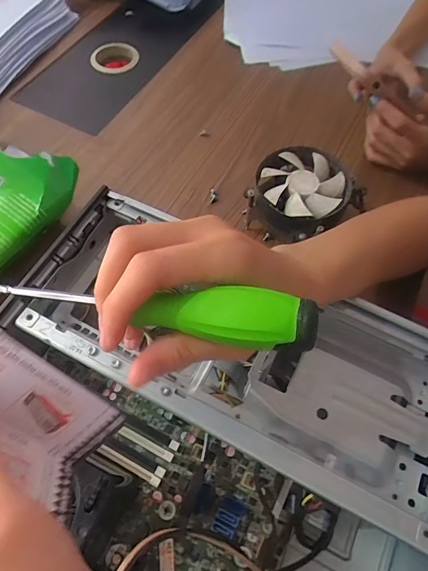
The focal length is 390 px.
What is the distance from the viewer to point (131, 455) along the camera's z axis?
32.6cm

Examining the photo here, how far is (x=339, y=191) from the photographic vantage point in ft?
1.30

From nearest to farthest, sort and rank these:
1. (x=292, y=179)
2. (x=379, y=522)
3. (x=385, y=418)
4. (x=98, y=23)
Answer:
(x=379, y=522)
(x=385, y=418)
(x=292, y=179)
(x=98, y=23)

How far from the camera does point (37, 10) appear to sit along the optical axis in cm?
64.7

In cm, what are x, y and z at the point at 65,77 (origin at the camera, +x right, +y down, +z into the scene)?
(-23.3, -32.6, 61.8)

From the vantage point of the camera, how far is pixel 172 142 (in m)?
0.51

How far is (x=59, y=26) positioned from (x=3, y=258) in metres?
0.51

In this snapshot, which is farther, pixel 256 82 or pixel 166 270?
pixel 256 82

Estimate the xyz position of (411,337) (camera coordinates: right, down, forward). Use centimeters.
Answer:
(14.8, 3.9, 29.5)

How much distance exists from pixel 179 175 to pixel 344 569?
421mm

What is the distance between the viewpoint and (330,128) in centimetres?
55.8

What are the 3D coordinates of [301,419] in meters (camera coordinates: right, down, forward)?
(0.063, 0.097, 0.286)

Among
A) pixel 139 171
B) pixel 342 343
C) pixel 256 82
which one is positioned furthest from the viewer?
pixel 256 82

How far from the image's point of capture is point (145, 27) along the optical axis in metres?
0.70

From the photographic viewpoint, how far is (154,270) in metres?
0.18

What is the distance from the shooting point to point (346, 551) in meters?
0.31

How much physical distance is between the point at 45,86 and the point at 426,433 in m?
0.68

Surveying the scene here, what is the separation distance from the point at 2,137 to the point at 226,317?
1.608ft

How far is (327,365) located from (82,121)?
1.919ft

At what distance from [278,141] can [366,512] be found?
472mm

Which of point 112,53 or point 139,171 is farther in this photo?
point 112,53

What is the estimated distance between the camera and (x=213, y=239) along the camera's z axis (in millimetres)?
192

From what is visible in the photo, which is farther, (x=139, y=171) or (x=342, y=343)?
(x=139, y=171)
